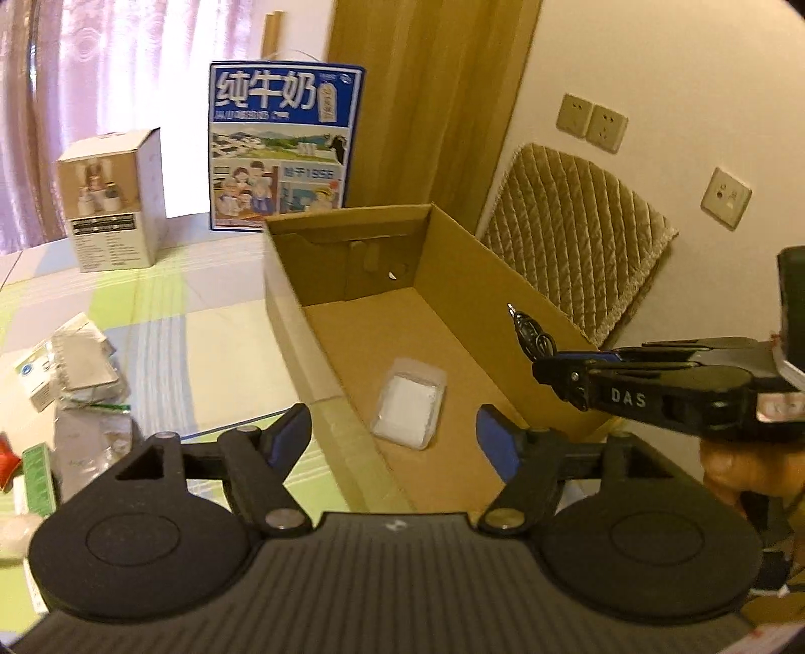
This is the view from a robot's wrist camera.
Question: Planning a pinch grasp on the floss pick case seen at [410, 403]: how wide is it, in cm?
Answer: Around 6.0 cm across.

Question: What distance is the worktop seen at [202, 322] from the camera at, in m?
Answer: That's 0.382 m.

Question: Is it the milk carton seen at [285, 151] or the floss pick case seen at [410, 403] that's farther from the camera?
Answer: The milk carton is further.

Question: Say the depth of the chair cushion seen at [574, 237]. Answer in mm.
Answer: Maybe 657 mm.

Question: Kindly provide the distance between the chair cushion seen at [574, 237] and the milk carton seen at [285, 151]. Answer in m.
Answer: It's about 0.534 m.

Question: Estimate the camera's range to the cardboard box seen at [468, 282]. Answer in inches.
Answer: Approximately 16.4 in.

